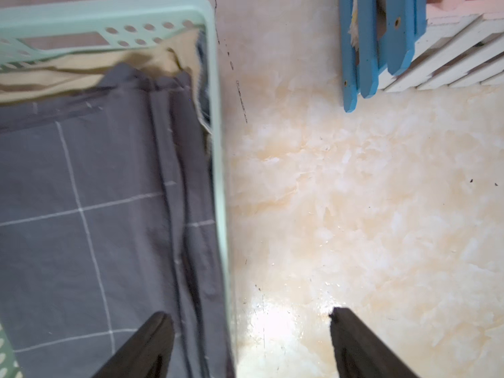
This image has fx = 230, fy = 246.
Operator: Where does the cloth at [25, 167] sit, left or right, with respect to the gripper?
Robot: left
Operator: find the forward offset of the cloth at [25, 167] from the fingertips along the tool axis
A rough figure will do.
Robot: 8 cm
